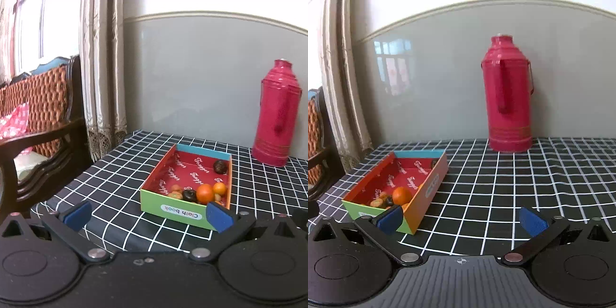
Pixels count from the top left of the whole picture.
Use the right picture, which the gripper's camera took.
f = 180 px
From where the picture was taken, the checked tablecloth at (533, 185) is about 379 mm away.
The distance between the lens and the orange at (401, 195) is 323 mm.
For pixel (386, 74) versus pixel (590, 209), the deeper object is pixel (386, 74).
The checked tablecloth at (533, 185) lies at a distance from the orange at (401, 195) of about 287 mm.
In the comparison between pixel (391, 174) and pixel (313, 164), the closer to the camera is pixel (391, 174).
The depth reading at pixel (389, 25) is 582 mm.
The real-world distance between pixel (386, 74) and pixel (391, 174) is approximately 475 mm.
